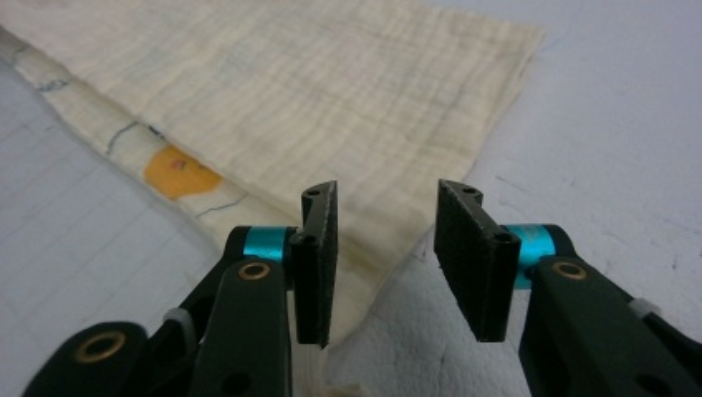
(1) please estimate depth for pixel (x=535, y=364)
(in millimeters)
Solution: About 67 mm.
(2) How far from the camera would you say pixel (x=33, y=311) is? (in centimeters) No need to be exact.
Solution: About 12 cm.
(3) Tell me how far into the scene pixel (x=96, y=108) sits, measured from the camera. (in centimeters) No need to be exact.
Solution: About 18 cm.
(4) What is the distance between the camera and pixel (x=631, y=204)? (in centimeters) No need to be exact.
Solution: About 12 cm.
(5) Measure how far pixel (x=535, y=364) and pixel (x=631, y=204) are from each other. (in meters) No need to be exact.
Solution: About 0.09 m.
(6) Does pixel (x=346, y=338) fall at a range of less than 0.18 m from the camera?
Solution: Yes.
